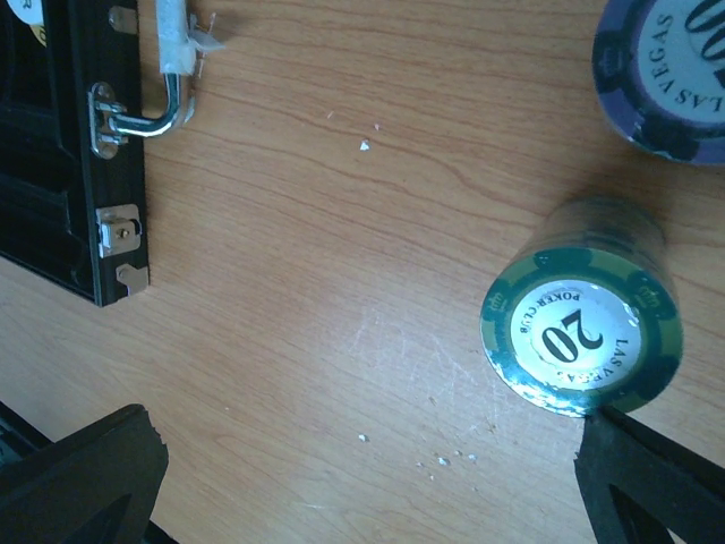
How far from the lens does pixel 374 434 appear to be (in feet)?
0.718

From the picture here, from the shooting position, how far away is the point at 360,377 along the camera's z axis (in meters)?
0.213

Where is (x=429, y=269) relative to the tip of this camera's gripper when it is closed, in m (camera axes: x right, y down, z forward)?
(0.026, -0.035, 0.086)

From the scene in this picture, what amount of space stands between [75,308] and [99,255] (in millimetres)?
124

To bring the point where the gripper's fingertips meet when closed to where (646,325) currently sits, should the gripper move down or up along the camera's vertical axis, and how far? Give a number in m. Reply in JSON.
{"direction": "up", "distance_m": 0.023}

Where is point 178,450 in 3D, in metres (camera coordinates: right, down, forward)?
(-0.130, 0.126, 0.309)

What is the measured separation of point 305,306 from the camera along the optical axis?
0.716ft

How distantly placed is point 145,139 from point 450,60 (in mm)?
172

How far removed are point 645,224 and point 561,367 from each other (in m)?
0.055

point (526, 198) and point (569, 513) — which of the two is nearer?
point (526, 198)

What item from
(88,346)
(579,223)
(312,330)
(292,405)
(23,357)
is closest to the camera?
(579,223)

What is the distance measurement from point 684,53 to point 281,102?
6.11 inches

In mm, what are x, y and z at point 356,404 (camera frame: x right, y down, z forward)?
(-3, 66, 219)

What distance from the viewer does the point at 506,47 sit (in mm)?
147

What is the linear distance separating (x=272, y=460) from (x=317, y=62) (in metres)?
0.217

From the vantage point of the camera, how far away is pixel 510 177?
0.515 feet

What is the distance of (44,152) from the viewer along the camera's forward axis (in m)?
0.264

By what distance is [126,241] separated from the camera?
0.800 ft

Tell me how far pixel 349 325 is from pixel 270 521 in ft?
0.526

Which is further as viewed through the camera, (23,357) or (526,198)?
(23,357)

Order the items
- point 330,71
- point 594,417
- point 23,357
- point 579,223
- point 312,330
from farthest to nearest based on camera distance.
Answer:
1. point 23,357
2. point 312,330
3. point 330,71
4. point 579,223
5. point 594,417

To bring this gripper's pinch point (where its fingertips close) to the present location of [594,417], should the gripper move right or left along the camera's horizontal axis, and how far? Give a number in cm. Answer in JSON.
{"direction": "right", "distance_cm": 4.5}

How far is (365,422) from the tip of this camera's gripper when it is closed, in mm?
131

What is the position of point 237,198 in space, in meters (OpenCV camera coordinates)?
(-0.063, -0.036, 0.221)

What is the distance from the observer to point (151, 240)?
0.262 meters

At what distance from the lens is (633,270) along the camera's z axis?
0.281ft

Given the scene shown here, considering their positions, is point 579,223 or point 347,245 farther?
point 347,245
